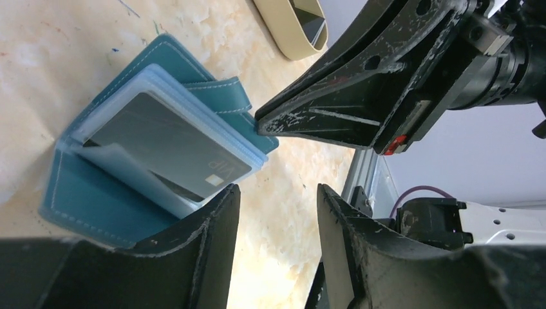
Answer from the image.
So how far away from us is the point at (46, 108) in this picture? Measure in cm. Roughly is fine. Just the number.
15
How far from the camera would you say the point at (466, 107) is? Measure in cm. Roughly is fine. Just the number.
18
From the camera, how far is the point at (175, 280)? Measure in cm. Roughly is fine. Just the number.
6
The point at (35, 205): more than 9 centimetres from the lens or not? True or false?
true
